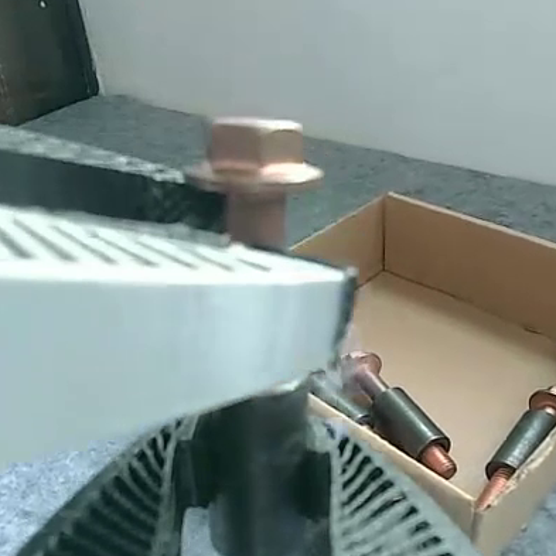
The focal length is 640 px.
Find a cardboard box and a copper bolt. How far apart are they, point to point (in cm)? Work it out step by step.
Cardboard box: pixel (480, 314), depth ≈ 34.2 cm
Copper bolt: pixel (253, 163), depth ≈ 10.2 cm
Offset across the image ≈ 10.9 cm
Depth offset = 34.2 − 10.2 = 24.0 cm
Straight-line distance = √(offset across the image² + depth offset²) = √(10.9² + 24.0²) = 26.4 cm
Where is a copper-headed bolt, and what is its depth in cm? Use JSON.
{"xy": [398, 416], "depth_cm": 26.6}
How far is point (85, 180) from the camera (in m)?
0.10
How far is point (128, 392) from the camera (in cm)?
6.3
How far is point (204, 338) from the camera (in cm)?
6.8
